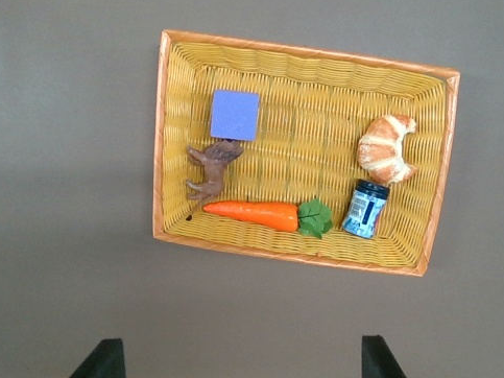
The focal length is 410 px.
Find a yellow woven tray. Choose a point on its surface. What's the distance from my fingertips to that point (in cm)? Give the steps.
Where the fingertips would meet: pixel (244, 343), depth: about 16.4 cm
Yellow woven tray: pixel (321, 95), depth: about 58.2 cm
Ahead = object depth - fingertip depth = 58.2 - 16.4 = 41.8 cm
Right of the fingertips: about 8.3 cm
Down from the fingertips: about -20.4 cm
Total distance = sqrt(ahead^2 + right^2 + down^2) = sqrt(41.8^2 + 8.3^2 + (-20.4)^2) = 47.2 cm
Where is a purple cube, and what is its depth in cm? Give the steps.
Position in the image: (233, 108)
Edge pixels: (232, 138), (236, 92)
Size in pixels = sqrt((236 - 232)^2 + (138 - 92)^2) = 46 px
Physical size: about 5.9 cm
Depth = focal length * physical size / size in pixels = 410 * 5.9 / 46 = 52.6 cm
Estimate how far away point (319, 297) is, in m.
0.636
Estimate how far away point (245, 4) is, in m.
0.564
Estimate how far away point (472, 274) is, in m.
0.625
